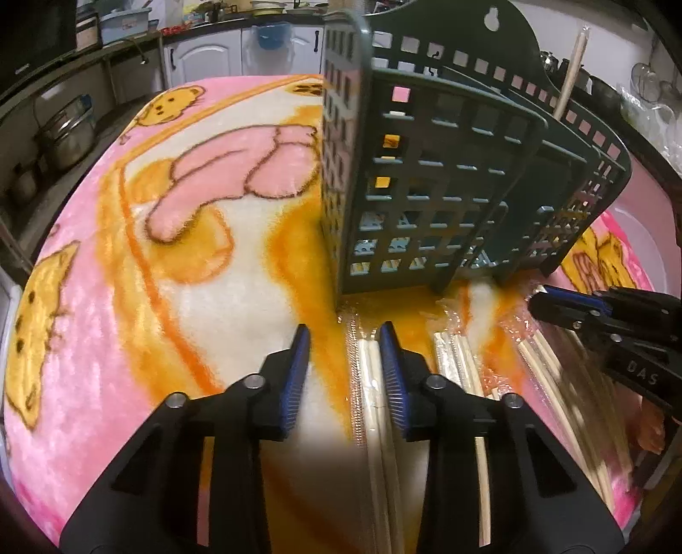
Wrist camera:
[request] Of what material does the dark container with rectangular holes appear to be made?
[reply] Molded plastic
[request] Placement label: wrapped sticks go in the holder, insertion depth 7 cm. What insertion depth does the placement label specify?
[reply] 7 cm
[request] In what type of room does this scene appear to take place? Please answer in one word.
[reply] Kitchen
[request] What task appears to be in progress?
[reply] Picking up wrapped chopsticks
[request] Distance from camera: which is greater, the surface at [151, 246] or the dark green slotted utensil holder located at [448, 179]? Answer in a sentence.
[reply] The surface at [151, 246] is further away.
